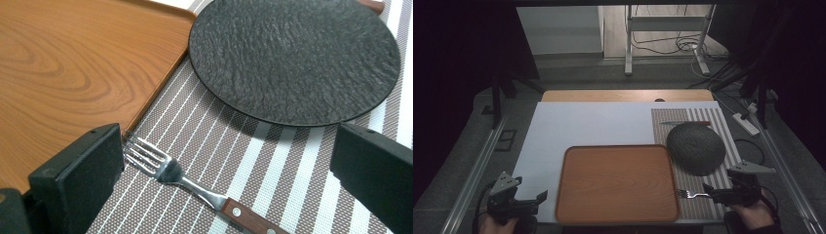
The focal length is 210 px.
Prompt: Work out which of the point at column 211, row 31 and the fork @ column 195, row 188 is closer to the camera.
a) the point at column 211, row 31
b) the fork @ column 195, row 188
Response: b

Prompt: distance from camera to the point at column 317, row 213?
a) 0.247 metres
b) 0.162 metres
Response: b

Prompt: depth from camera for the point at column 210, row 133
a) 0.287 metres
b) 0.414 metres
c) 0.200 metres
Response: c

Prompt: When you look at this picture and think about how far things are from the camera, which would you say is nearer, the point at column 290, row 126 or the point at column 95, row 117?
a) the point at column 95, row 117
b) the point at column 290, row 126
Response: b

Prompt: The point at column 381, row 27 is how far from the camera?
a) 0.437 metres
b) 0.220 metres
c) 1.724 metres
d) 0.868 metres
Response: b

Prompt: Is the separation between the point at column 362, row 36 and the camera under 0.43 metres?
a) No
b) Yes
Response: b

